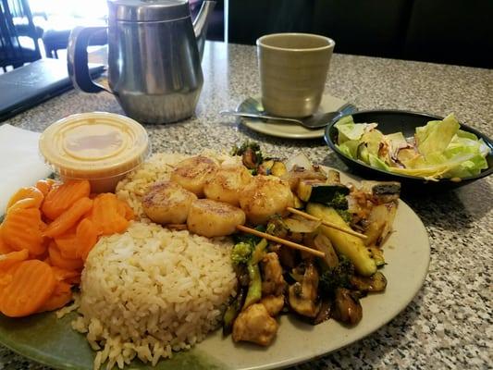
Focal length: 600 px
Operator: Camera-to-ceramic saucer range? A rough figure will do.
Robot: 615 millimetres
Operator: Please tell me the depth of the plastic sauce cup as seen from the camera. A rough figure will do.
Robot: 460 millimetres
Operator: In this image, which is closer: the grilled scallop at (214,217) or the green ceramic mug?
Robot: the grilled scallop
Operator: Can you tell me whether point (195,141) or the wooden skewer at (280,240) is closer to the camera?
Robot: the wooden skewer at (280,240)
Operator: how far away is point (45,233) from the camera in this shot
A rough figure will do.
Robot: 393 millimetres
Operator: Report the depth value at point (43,289). A rough figure will do.
Robot: 367 millimetres
Operator: Has point (92,297) got more than 250 millimetres of space between it and the camera? True or false?
Robot: true
